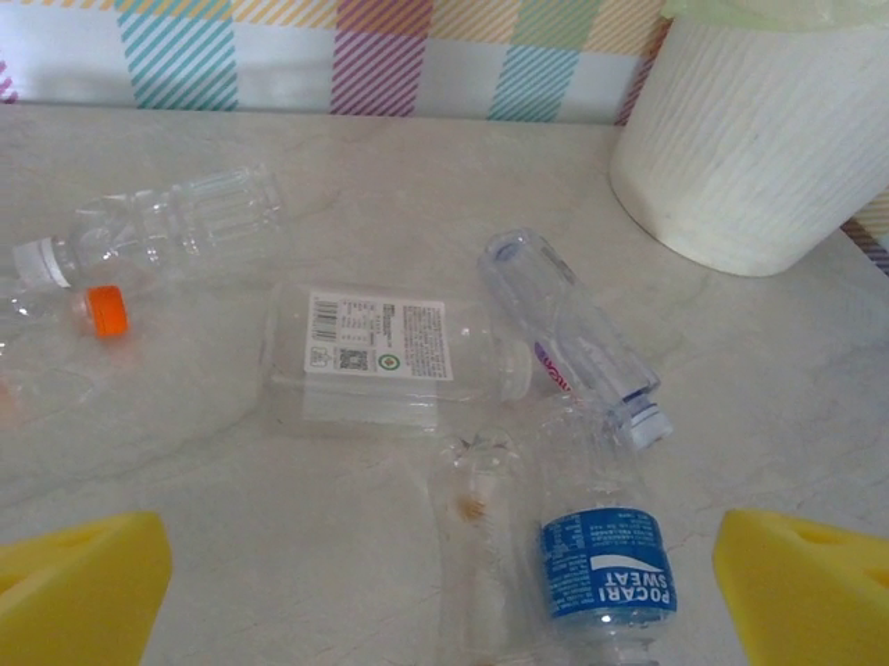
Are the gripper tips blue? No, they're yellow.
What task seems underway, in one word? Tidying
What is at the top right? A white ribbed bin
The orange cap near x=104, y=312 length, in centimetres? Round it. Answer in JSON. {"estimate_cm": 3}
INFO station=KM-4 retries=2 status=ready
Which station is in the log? The station in the log is KM-4.
